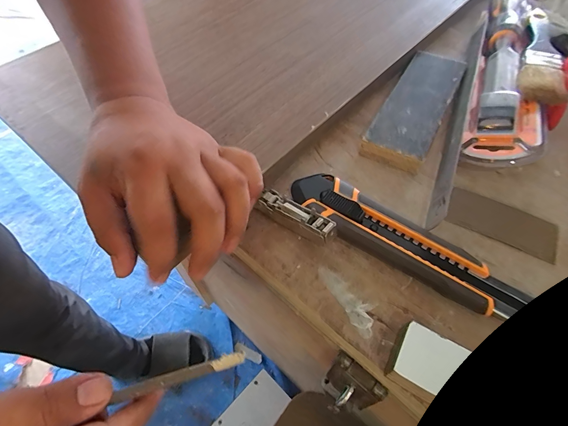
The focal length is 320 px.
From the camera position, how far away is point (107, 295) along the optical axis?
39.50 inches

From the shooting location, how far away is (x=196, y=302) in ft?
3.213

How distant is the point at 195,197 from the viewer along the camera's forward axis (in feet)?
0.613

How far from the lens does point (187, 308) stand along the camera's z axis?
97.8cm

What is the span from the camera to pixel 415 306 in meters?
0.227

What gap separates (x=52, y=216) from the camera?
45.81 inches

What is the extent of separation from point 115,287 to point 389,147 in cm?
100.2

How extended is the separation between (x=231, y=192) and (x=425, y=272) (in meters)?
0.146

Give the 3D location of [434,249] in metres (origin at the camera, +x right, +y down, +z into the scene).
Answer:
(0.112, 0.027, 0.236)

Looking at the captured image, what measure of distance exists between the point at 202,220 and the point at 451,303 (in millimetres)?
183

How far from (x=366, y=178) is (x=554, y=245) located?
15.4 cm

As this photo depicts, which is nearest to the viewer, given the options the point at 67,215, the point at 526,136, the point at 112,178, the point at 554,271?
the point at 112,178

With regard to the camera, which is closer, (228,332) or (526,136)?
(526,136)

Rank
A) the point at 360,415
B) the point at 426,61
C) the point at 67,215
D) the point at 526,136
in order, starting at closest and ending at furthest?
the point at 526,136 < the point at 426,61 < the point at 360,415 < the point at 67,215

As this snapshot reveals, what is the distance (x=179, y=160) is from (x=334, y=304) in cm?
14.3

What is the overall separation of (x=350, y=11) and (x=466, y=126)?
0.799 feet

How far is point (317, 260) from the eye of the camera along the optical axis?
9.70 inches

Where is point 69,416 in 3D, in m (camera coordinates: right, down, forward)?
(-0.110, 0.104, 0.164)

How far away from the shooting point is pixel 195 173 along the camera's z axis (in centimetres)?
19.6

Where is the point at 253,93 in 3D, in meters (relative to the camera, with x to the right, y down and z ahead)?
(-0.030, -0.119, 0.316)

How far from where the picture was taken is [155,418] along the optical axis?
31.54 inches

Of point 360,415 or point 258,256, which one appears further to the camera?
point 360,415

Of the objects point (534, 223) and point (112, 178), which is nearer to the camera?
point (112, 178)
